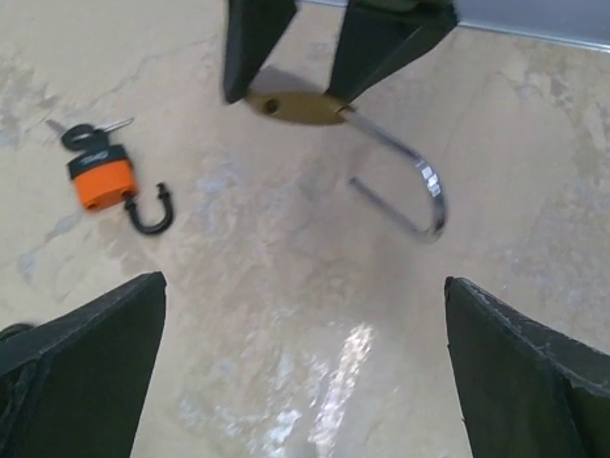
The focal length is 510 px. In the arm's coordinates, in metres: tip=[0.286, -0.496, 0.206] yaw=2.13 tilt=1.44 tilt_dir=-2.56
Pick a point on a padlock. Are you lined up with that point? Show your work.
Padlock: at (297, 105)
Going straight down, the gripper lands at: (357, 427)
Error right in the image ≈ -0.014 m
Error up in the image ≈ 0.119 m
Image right, in the arm's axes = (cos(yaw), sin(yaw)) = (cos(2.13), sin(2.13)) = (-0.531, 0.848)
Image up, in the arm's axes = (-sin(yaw), cos(yaw)) = (-0.848, -0.531)
Move = error right * image right + error up * image up = -0.014 * (-0.531, 0.848) + 0.119 * (-0.848, -0.531) = (-0.093, -0.075) m
Goal = tip + move = (0.286, -0.496) + (-0.093, -0.075) = (0.193, -0.571) m
Length of the move = sqrt((-0.093)^2 + (-0.075)^2) = 0.119 m
Lined up (within 0.02 m)? 0.119 >= 0.02, so no
